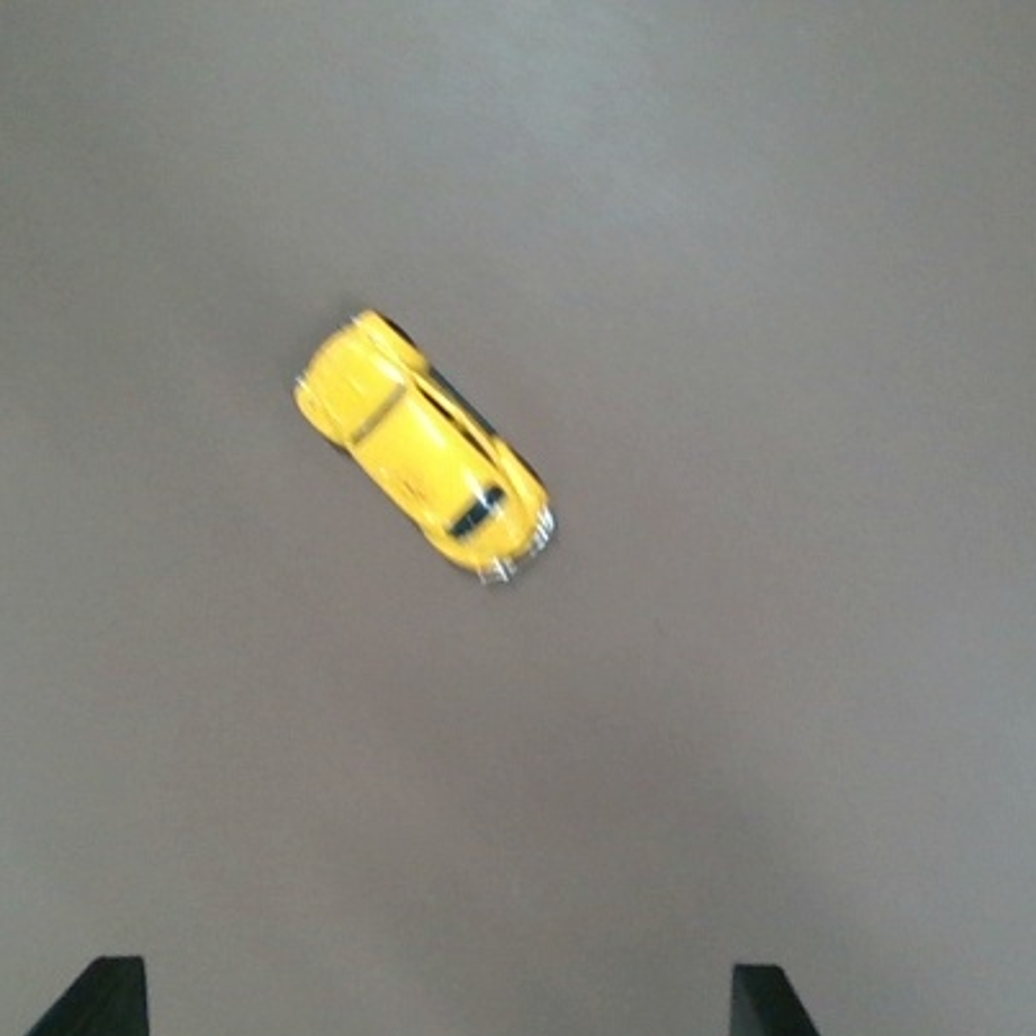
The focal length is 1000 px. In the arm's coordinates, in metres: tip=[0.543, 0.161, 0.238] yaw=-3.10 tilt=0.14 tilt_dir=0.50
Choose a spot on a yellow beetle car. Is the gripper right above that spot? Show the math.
Yellow beetle car: pixel (366, 392)
Spot straight below the gripper: (555, 666)
Error right in the picture ≈ -0.065 m
Error up in the picture ≈ 0.106 m
Picture right, in the arm's axes = (cos(yaw), sin(yaw)) = (cos(-3.10), sin(-3.10)) = (-0.999, -0.042)
Picture up, in the arm's axes = (-sin(yaw), cos(yaw)) = (0.042, -0.999)
Move = error right × picture right + error up × picture up = -0.065 × (-0.999, -0.042) + 0.106 × (0.042, -0.999) = (0.069, -0.103) m
Goal = tip + move = (0.543, 0.161) + (0.069, -0.103) = (0.612, 0.058) m
Distance to move = √(0.069² + (-0.103)²) = 0.124 m
Lined up (within 0.02 m)? 0.124 ≥ 0.02, so no
